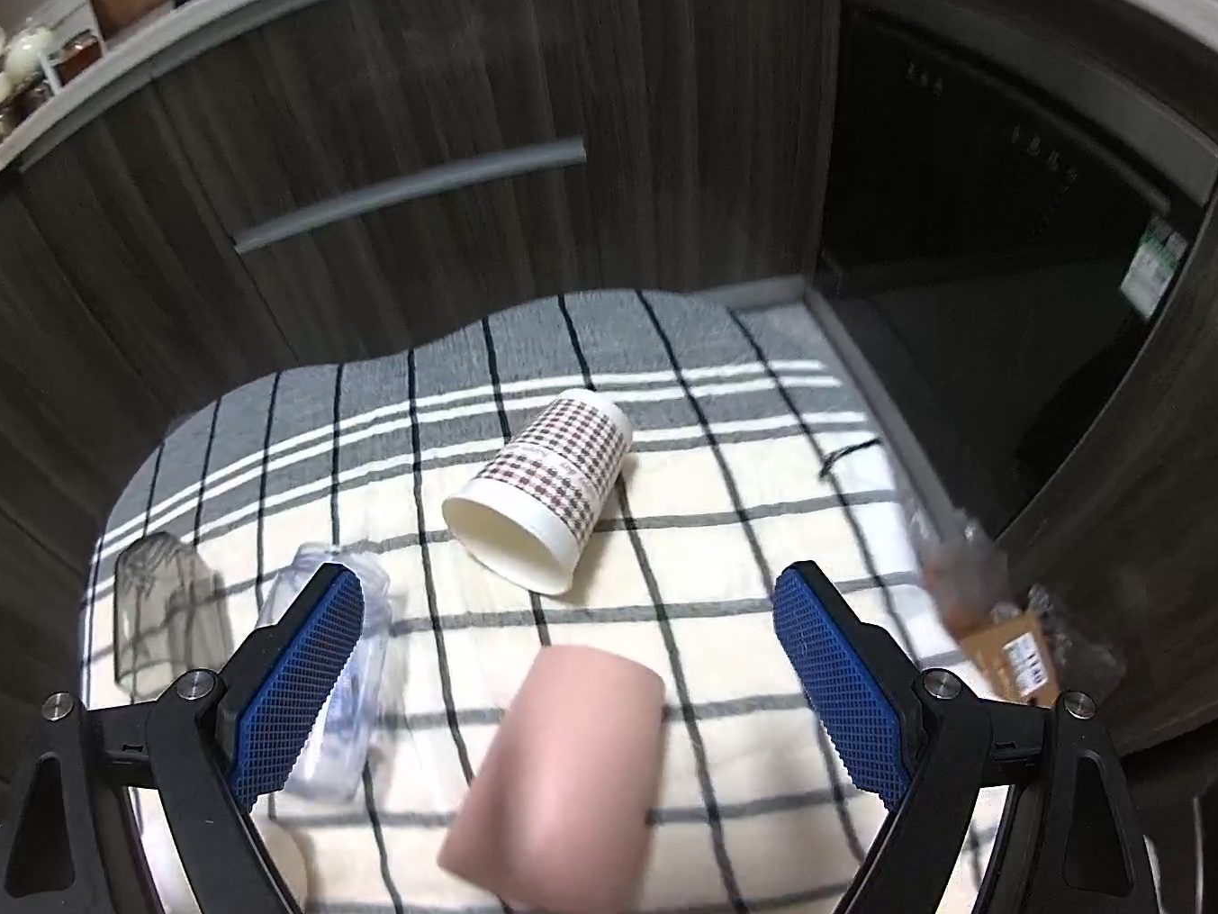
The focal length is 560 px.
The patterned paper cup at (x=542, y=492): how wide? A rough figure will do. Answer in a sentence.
To fit around the patterned paper cup at (x=542, y=492), the fingers should spread 60mm.

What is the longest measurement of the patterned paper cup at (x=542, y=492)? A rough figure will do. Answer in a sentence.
In real life, the patterned paper cup at (x=542, y=492) is about 112mm long.

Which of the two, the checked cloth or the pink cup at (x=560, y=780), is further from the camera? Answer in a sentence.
Seen from the camera, of the checked cloth and the pink cup at (x=560, y=780) the further one is the checked cloth.

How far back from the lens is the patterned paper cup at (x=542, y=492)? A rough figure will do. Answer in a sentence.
The patterned paper cup at (x=542, y=492) is at a depth of 251mm.

